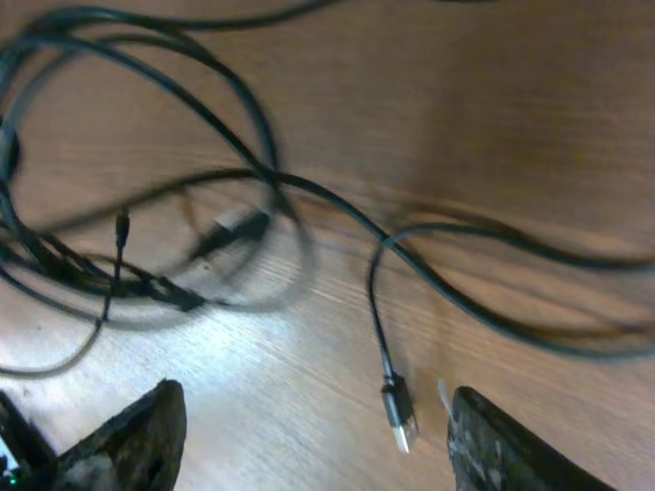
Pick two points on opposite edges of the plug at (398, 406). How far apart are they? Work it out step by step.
Actual size ≈ 3.3 cm
Opposite edges: (392, 377), (409, 449)
Apparent size = √((409 - 392)² + (449 - 377)²) = 74 px
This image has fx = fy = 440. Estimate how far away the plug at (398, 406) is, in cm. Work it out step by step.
Depth = focal length · actual size / apparent size = 440 · 3.3 / 74 = 19.6 cm
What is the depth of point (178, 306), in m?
0.314
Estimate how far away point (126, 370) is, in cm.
36.7
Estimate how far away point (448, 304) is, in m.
0.185
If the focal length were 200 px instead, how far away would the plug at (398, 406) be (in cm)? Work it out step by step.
Depth = focal length · actual size / apparent size = 200 · 3.3 / 74 = 8.9 cm
